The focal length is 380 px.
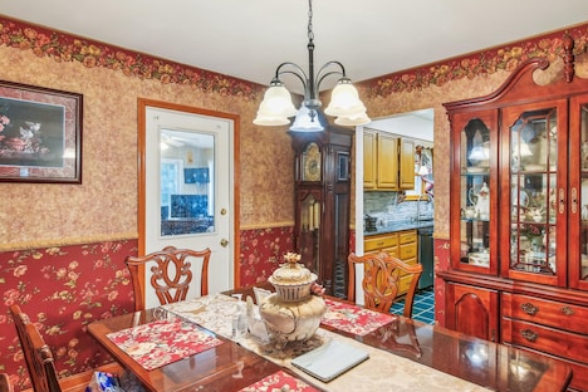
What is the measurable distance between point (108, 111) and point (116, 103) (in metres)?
0.08

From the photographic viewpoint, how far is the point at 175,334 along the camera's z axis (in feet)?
5.37

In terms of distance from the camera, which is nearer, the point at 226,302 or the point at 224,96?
the point at 226,302

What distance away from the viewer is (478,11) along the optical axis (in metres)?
2.24

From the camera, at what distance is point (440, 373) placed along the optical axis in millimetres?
1213

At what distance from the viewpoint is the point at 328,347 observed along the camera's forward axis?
4.69 ft

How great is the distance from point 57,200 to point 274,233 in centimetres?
187

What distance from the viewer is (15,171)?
2.48 meters

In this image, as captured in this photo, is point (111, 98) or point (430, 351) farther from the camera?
point (111, 98)

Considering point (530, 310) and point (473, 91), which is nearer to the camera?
point (530, 310)

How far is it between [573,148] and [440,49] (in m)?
1.21

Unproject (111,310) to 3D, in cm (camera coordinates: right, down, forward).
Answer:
(-134, 85, 284)

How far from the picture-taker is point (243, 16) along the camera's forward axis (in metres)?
2.36

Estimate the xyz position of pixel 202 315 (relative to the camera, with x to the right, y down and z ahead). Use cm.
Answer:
(-44, 59, 187)

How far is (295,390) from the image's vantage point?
1.15m

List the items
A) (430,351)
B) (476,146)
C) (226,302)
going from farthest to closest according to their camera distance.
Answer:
(476,146) > (226,302) > (430,351)

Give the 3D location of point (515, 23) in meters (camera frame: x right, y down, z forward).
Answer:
(1.40, -1.08, 2.38)

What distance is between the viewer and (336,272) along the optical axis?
3.68 meters

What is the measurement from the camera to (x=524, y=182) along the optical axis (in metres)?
2.28

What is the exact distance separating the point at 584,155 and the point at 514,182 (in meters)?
0.38

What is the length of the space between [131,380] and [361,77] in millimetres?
2905

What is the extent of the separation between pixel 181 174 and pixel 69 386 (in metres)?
1.72

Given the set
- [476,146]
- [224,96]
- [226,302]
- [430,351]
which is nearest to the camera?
[430,351]
